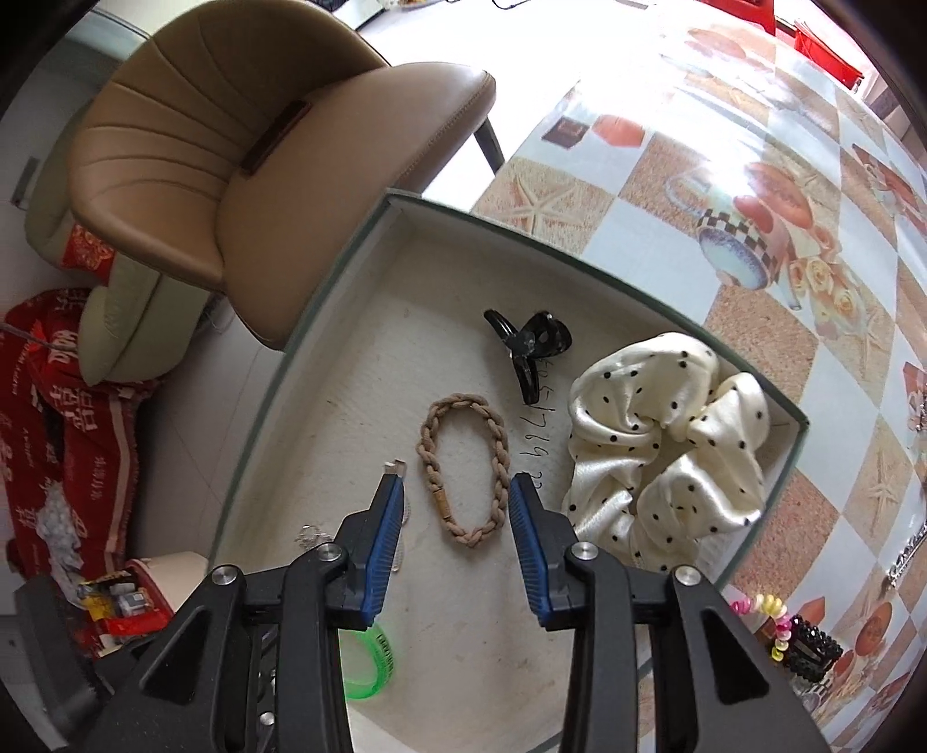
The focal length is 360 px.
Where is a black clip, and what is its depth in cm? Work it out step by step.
Location: (545, 336)
Edges: (511, 356), (568, 330)
Apparent span = sqrt((568 - 511)^2 + (356 - 330)^2) = 63 px
True span ≈ 2.5 cm
Depth = focal length * true span / apparent span = 360 * 2.5 / 63 = 14.3 cm
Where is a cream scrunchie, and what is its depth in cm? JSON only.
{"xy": [654, 385], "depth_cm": 10.2}
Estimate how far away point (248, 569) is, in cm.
20.1
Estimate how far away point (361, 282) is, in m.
0.169
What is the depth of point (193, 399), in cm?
111.1
